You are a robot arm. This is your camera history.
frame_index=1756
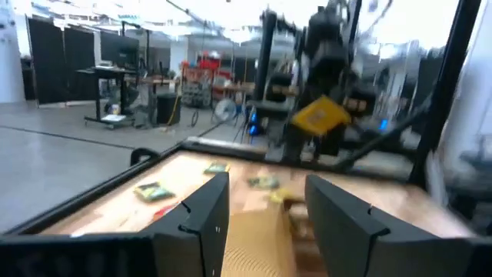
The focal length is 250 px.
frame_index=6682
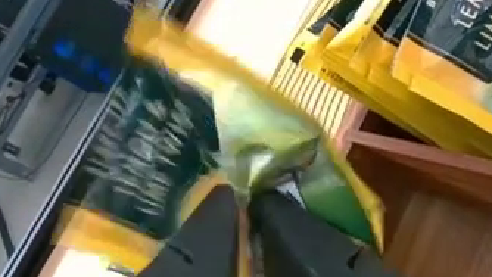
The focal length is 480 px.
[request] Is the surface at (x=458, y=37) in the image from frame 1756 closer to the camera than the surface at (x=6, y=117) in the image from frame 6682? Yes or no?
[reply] Yes.
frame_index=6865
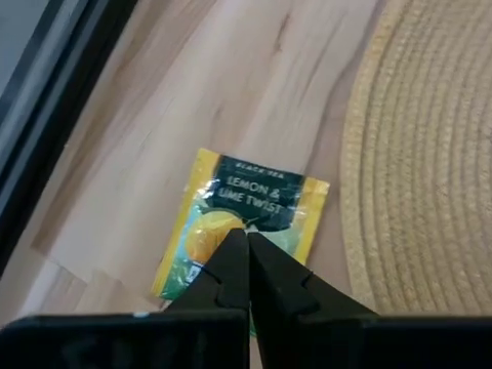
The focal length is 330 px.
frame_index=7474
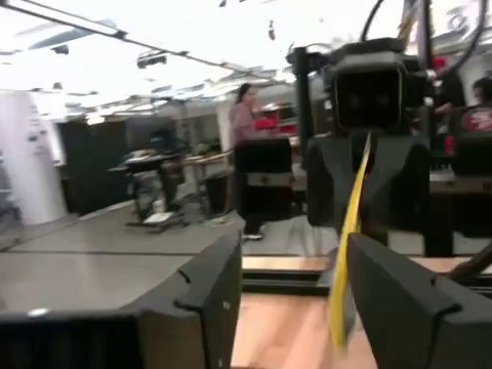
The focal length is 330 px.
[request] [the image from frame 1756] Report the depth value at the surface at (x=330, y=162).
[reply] Around 73.6 centimeters.
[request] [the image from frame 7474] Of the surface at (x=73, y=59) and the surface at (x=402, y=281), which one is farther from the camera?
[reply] The surface at (x=73, y=59).
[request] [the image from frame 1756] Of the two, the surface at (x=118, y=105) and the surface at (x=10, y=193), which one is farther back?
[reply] The surface at (x=118, y=105).
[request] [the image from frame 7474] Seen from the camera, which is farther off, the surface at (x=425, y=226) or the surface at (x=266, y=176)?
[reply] The surface at (x=266, y=176).
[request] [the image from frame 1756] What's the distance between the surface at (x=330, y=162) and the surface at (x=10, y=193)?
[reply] Around 220.1 centimeters.
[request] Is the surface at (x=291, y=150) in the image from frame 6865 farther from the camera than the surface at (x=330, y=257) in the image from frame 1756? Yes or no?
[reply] Yes.
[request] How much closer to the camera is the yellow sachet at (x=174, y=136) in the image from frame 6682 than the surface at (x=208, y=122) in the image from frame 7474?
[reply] 533.3 centimeters.
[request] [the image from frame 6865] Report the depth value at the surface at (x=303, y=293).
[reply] Around 6.7 centimeters.
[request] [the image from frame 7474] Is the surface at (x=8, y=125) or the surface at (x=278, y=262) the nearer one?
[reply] The surface at (x=278, y=262).
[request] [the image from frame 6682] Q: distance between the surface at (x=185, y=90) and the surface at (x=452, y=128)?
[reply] Around 7.1 centimeters.
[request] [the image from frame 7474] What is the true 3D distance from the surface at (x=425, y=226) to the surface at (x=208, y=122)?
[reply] Around 539.5 centimeters.
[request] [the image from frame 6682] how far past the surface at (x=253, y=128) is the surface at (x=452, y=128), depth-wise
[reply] Around 2.4 centimeters.
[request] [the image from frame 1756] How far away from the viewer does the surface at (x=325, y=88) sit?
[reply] Around 39.3 centimeters.
